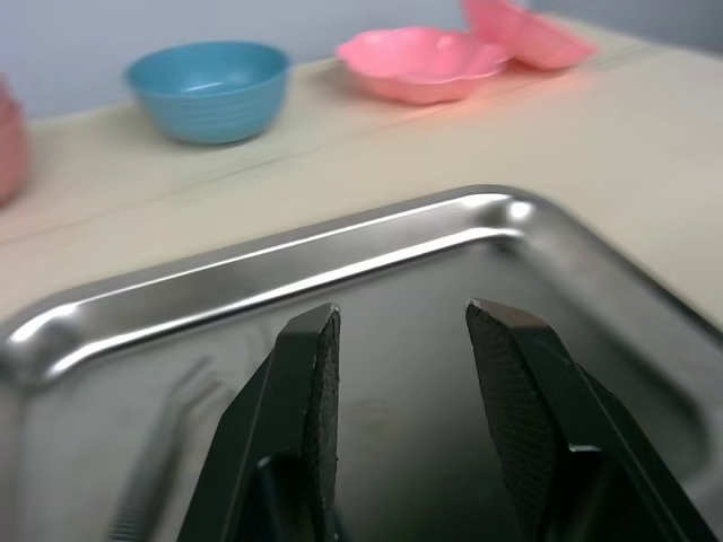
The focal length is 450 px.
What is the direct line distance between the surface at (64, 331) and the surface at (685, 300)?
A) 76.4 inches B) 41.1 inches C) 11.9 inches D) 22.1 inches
C
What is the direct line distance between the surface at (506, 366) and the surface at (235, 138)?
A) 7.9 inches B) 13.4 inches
B
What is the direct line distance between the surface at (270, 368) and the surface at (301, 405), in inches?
0.4 inches
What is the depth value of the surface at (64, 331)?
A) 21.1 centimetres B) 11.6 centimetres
A
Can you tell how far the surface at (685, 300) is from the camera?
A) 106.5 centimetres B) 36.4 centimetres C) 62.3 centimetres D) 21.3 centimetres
D
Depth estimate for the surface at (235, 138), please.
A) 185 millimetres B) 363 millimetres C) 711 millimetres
B
